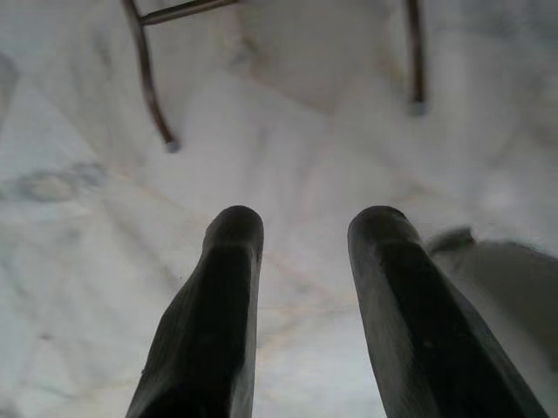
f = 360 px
[request] From this vantage point, how far off is the spot at pixel (131, 229)? Answer in meters.
[reply] 0.722
[request] How far are the spot at pixel (427, 204) and the spot at pixel (315, 368) from each other? Answer in meters.
[reply] 0.339
[request] Can you tell how far the spot at pixel (246, 405) is from the camera? Answer in meters.
[reply] 0.061
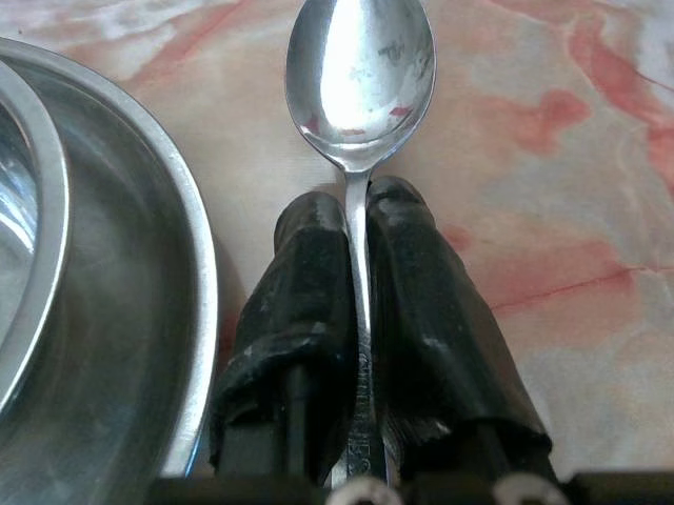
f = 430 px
[request] From this vantage point, how far off is the spot at pixel (375, 24)? Answer in meters.
[reply] 0.113
[request] How far are the spot at pixel (362, 172) and the spot at pixel (586, 442) from each other? Answer in meters.
[reply] 0.090
[request] Can you tell how far the spot at pixel (362, 172) is from the camera? Answer in meters.
[reply] 0.119
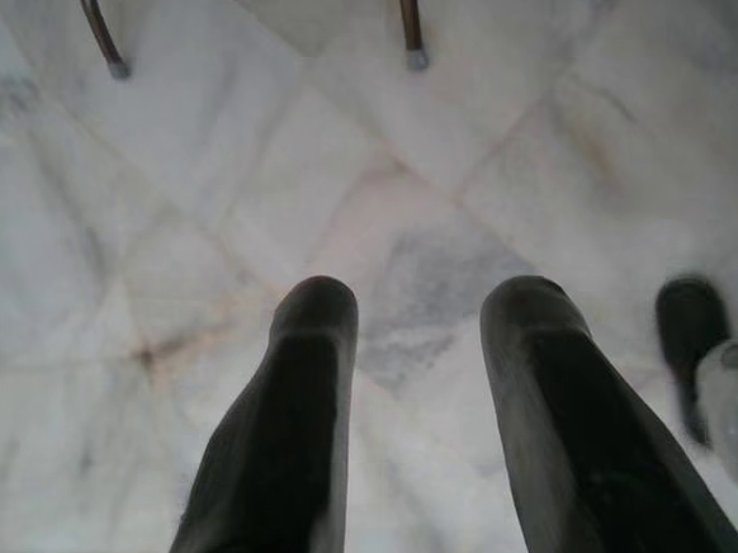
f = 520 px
[request] From this vantage point, how far off is the spot at pixel (89, 237)? Answer in meters.
[reply] 0.794
[request] How far are the spot at pixel (174, 286) and the spot at pixel (438, 60) from each other? Answer in meters.
[reply] 0.462
[request] Can you tell how far the spot at pixel (37, 230) is from the camera? Answer in meters.
[reply] 0.833
